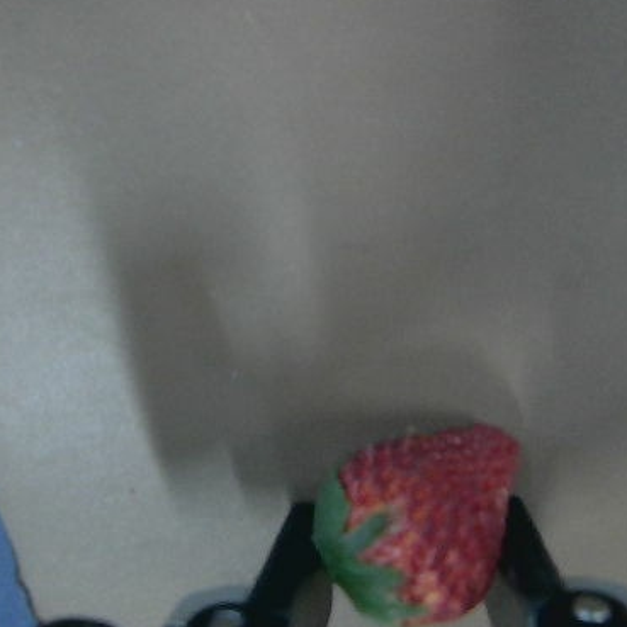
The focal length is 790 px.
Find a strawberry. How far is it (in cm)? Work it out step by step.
Pixel: (408, 532)
Edge pixels: (389, 622), (426, 436)
Size in the image = sqrt((426 - 389)^2 + (622 - 436)^2) = 190 px
Real size ≈ 3.1 cm
Depth = focal length * real size / size in the image = 790 * 3.1 / 190 = 12.9 cm
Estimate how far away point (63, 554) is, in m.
0.145
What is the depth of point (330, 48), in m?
0.120
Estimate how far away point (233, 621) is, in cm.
11.2
